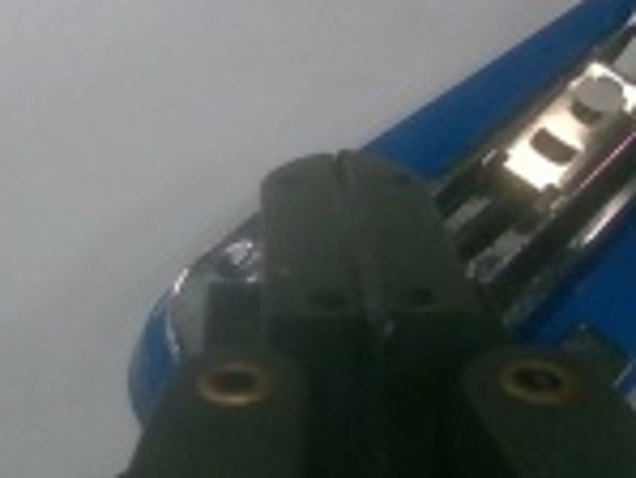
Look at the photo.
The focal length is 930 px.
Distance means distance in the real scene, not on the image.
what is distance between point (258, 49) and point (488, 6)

5 centimetres

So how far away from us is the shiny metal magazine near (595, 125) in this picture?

14 centimetres

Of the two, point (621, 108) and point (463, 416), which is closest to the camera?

Point (463, 416)

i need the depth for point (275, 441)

7 centimetres

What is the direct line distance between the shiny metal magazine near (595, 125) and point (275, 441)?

9 centimetres

